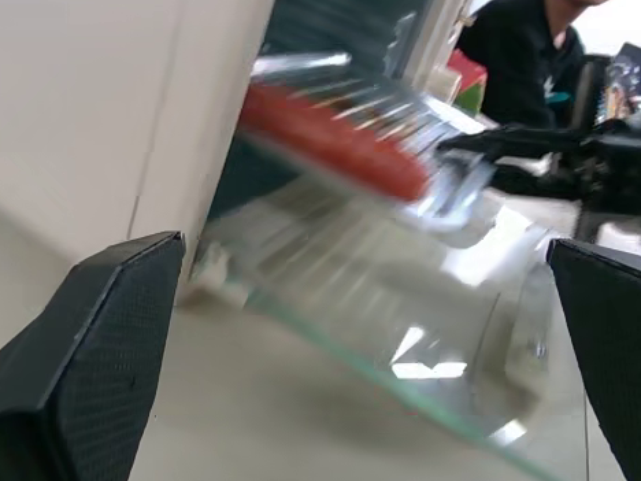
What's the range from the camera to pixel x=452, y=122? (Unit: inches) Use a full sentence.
The z-distance from the camera to pixel x=452, y=122 is 12.7 inches.
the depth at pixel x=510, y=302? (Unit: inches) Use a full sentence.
As far as I can tell, pixel x=510, y=302 is 13.4 inches from the camera.
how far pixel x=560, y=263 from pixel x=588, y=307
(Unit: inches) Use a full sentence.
Measured point to point, pixel x=560, y=263 and pixel x=588, y=307 are 0.5 inches apart.
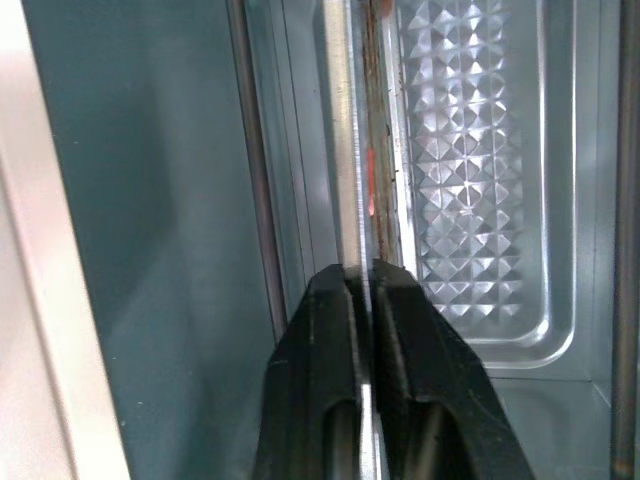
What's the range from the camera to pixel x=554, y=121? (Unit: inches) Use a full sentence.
The z-distance from the camera to pixel x=554, y=121 is 9.8 inches.
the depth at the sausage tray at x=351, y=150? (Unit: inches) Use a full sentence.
As far as I can tell, the sausage tray at x=351, y=150 is 3.1 inches from the camera.
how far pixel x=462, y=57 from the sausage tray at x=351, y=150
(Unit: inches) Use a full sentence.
Measured point to point, pixel x=462, y=57 and the sausage tray at x=351, y=150 are 9.0 inches apart.
